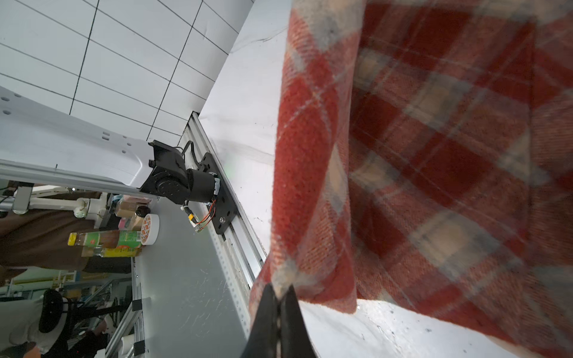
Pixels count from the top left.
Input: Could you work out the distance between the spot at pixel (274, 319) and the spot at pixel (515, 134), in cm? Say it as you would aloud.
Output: twenty-two centimetres
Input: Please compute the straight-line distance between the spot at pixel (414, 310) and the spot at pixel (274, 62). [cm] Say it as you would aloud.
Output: forty-three centimetres
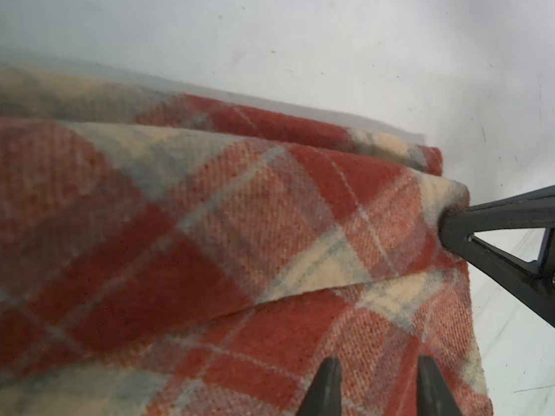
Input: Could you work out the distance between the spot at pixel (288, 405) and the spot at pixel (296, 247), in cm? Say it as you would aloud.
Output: six centimetres
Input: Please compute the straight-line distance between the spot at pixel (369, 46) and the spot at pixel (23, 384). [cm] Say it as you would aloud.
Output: nineteen centimetres
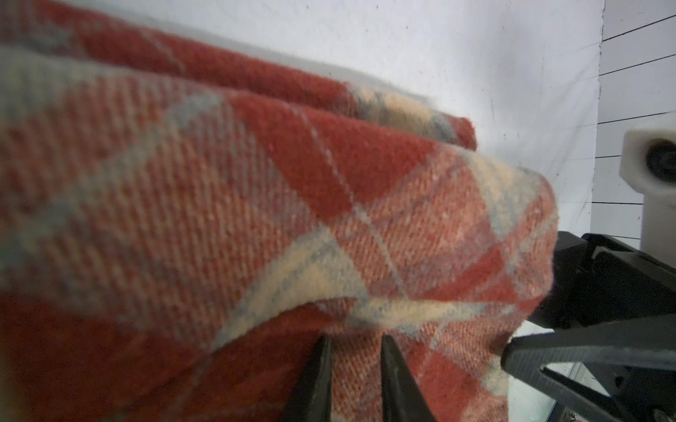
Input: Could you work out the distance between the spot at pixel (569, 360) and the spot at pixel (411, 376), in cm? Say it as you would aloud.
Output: nine centimetres
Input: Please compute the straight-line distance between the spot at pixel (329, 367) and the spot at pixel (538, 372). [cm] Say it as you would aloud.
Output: ten centimetres
